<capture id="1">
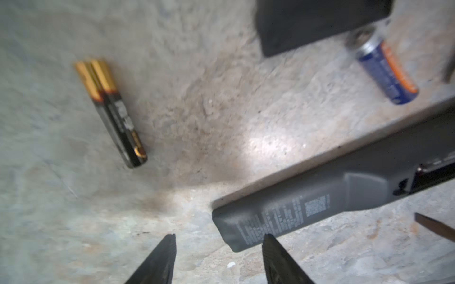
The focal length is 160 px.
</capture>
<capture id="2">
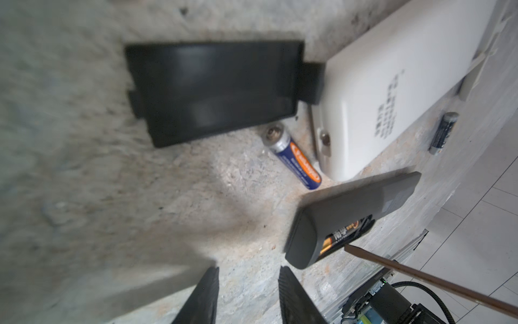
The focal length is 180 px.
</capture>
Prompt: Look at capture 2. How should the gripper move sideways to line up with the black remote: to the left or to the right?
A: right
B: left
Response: A: right

